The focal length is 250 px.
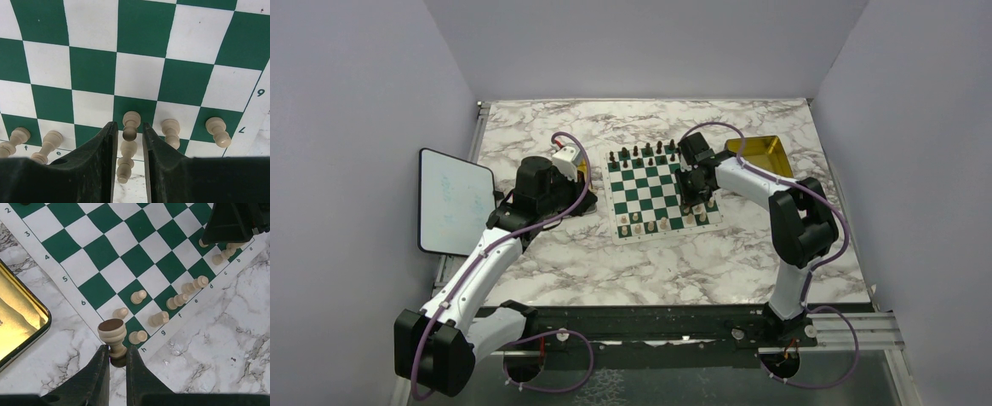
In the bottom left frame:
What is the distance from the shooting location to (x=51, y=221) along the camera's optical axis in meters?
0.33

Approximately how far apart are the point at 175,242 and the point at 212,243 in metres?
0.05

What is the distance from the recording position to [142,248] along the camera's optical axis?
0.36 m

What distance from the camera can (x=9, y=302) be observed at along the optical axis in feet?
0.94

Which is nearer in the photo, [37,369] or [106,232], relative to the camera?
[37,369]

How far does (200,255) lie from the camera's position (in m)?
0.39

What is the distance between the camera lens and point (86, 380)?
90 mm

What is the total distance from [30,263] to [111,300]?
0.359 ft

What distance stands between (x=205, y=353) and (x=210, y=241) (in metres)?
0.16

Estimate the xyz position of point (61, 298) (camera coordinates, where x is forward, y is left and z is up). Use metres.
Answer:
(0.311, 0.092, 0.007)

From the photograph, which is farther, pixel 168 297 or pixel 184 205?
pixel 184 205

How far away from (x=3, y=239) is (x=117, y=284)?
150 mm

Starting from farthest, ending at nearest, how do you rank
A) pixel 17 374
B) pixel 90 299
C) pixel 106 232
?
pixel 106 232, pixel 90 299, pixel 17 374

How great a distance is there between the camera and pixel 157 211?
0.38 meters

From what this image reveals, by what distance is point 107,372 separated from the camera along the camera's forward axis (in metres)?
0.11

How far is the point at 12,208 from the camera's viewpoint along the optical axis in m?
0.31

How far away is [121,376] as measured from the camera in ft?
1.03

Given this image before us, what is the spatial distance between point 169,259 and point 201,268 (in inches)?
2.16

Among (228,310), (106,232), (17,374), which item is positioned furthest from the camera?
(228,310)

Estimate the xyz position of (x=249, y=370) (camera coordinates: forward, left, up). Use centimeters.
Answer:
(37.9, -17.5, -10.2)

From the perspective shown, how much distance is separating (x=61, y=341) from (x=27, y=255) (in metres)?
0.11

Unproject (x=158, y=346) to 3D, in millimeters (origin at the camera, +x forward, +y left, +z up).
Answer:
(339, -32, -57)

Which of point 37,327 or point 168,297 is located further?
point 168,297
